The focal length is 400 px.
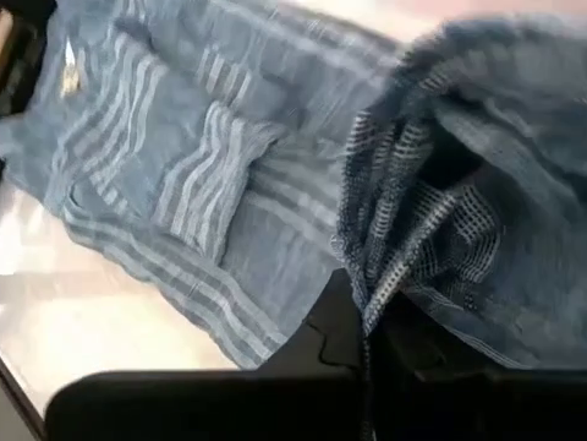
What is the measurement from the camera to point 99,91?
365mm

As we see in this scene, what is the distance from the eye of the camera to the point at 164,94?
1.051ft

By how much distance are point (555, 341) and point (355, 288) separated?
146mm

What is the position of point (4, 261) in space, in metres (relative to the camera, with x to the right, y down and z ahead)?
(-0.331, 0.047, 0.471)

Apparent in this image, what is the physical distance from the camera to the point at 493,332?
0.604ft

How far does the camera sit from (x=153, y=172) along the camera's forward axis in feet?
1.05

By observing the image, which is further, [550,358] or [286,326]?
[286,326]

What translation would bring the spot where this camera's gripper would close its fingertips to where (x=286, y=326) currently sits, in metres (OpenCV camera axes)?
(-0.022, 0.049, 0.146)

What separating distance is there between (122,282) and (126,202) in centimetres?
8.4

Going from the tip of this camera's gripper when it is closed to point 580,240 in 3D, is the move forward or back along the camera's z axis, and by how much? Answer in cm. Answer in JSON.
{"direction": "forward", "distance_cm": 6.7}

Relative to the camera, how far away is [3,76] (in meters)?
0.47

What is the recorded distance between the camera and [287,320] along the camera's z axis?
0.835 feet

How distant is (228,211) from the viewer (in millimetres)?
282

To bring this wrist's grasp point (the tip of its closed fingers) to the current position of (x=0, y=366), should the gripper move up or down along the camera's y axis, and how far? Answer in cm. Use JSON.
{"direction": "down", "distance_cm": 14.2}

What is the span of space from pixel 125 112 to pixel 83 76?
8.1cm

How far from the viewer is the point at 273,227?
0.27 metres

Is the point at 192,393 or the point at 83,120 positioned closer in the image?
the point at 192,393

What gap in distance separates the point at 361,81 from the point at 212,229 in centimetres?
14.5

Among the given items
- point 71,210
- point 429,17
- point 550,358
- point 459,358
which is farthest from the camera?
point 71,210

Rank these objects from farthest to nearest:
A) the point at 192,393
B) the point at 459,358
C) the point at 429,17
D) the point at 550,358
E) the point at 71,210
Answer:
the point at 71,210, the point at 429,17, the point at 550,358, the point at 459,358, the point at 192,393

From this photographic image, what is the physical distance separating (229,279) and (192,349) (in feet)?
0.26

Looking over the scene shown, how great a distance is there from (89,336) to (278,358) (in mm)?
387

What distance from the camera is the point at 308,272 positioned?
0.813 feet

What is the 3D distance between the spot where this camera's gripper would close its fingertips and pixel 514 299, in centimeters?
11.8

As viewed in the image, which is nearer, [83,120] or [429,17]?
[429,17]

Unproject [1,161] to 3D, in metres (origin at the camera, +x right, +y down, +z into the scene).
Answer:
(-0.339, -0.069, 0.480)

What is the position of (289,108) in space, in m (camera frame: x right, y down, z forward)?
(-0.003, -0.078, 0.277)
